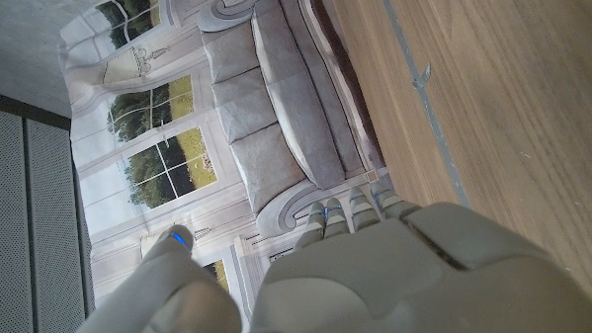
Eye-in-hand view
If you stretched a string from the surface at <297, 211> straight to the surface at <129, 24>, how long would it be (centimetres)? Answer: approx. 80.4 cm
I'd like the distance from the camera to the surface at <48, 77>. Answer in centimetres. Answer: approx. 106.6 cm
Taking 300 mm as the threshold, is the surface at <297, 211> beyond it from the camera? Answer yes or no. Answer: yes
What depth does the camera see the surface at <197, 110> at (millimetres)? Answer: approx. 629 mm
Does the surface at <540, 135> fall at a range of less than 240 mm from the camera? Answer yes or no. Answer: yes
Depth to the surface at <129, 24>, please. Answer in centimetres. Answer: approx. 76.1 cm
